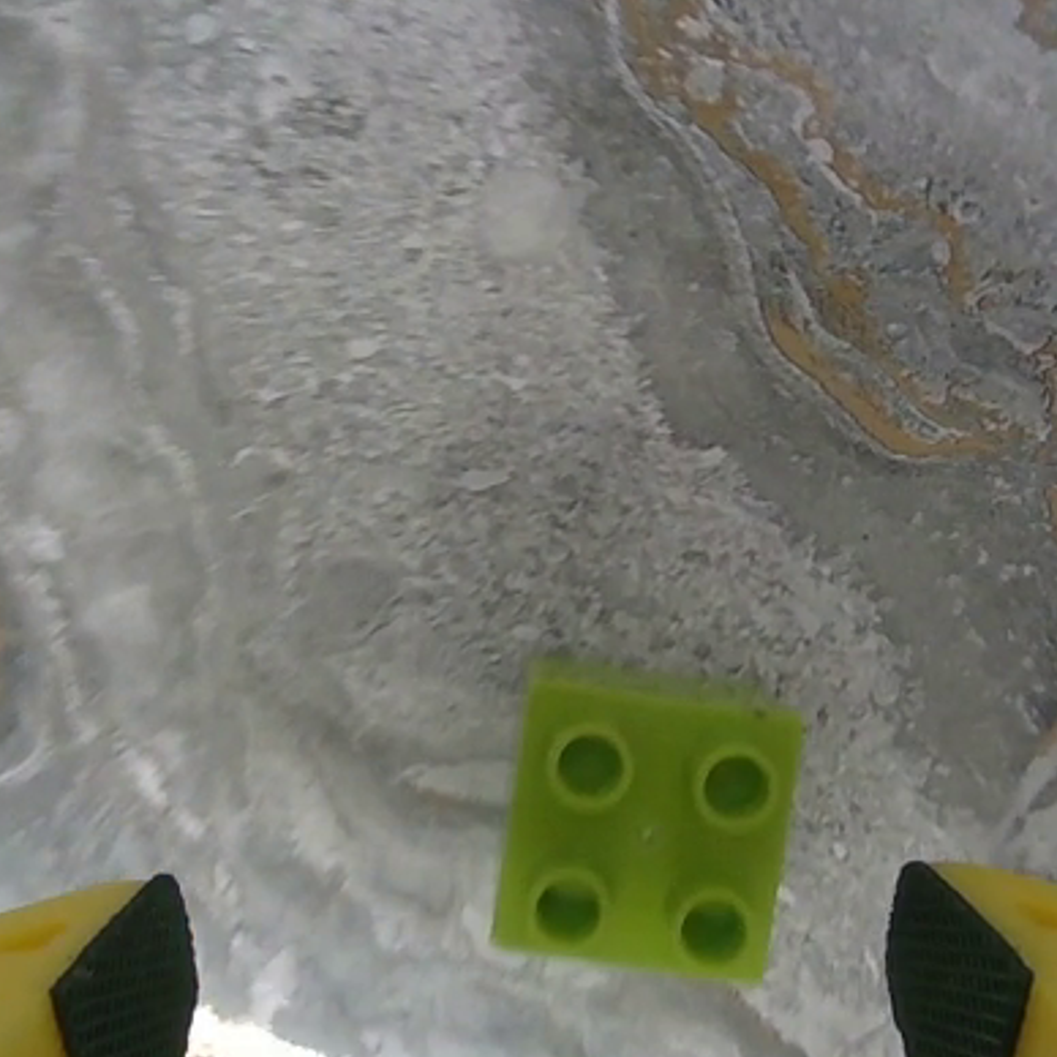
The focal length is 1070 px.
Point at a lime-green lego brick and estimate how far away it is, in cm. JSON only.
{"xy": [652, 791], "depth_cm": 11.9}
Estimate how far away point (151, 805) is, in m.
0.139
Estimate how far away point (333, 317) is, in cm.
13.7
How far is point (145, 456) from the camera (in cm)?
13.7
